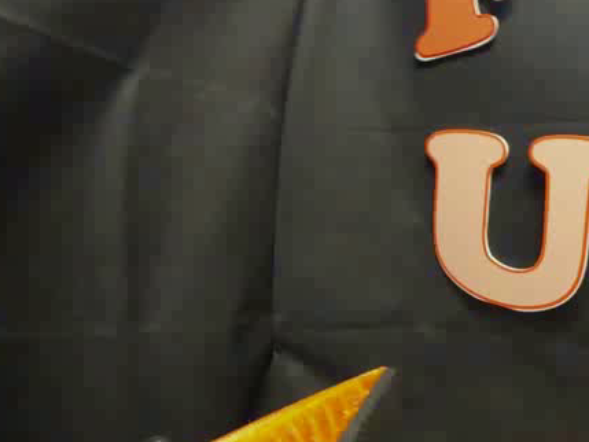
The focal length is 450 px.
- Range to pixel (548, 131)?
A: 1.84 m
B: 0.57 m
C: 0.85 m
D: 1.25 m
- B
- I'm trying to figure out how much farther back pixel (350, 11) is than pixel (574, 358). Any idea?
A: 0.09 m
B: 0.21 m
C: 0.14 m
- B
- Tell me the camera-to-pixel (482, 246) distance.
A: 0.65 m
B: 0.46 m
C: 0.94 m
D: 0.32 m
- A
